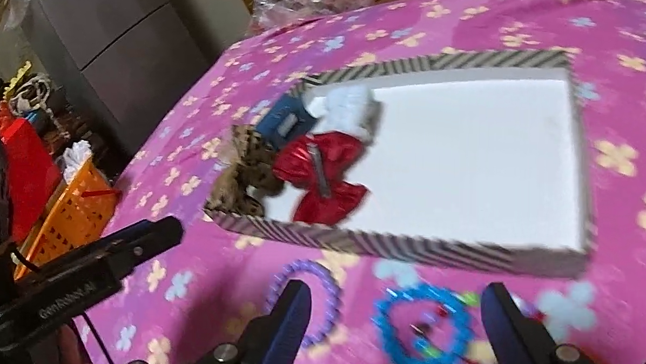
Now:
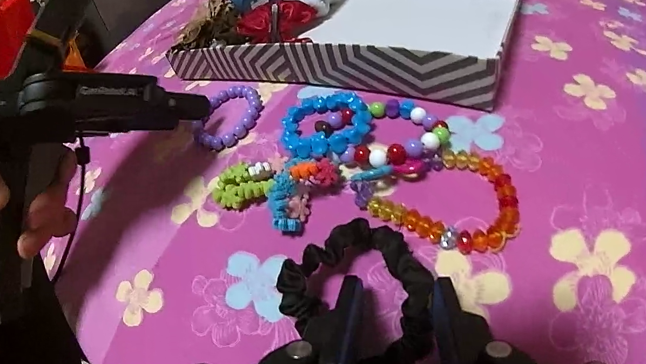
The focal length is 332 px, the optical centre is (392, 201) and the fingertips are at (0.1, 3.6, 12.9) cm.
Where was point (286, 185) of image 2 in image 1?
out of view
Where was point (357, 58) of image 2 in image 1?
[440, 249]
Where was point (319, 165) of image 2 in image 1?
out of view
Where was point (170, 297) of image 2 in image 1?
out of view
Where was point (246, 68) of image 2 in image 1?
[305, 239]
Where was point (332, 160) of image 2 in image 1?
out of view
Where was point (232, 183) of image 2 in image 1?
out of view
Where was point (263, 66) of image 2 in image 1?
[327, 242]
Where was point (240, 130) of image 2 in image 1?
[325, 326]
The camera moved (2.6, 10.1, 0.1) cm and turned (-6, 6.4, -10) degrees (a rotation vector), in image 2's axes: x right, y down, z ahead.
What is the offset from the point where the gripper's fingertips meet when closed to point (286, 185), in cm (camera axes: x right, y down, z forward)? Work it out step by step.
Match in image 1: out of view, so can't triangulate
Depth ≈ 15.1 cm
Right of the camera ≈ -5.0 cm
Down from the camera ≈ -0.8 cm
From the fingertips = (right, down, depth) - fingertips = (-5.0, -0.8, 15.1) - (0.1, 3.6, 12.9) = (-5.1, -4.4, 2.2) cm
Between the fingers? no
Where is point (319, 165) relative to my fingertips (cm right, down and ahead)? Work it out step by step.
Match in image 1: out of view, so can't triangulate
Depth ≈ 15.7 cm
Right of the camera = (x - centre x) × depth / focal length = (319 - 392) × 15.7 / 332 = -3.5 cm
Down from the camera = (y - centre y) × depth / focal length = (165 - 201) × 15.7 / 332 = -1.7 cm
From the fingertips = (right, down, depth) - fingertips = (-3.5, -1.7, 15.7) - (0.1, 3.6, 12.9) = (-3.6, -5.3, 2.8) cm
Between the fingers? no
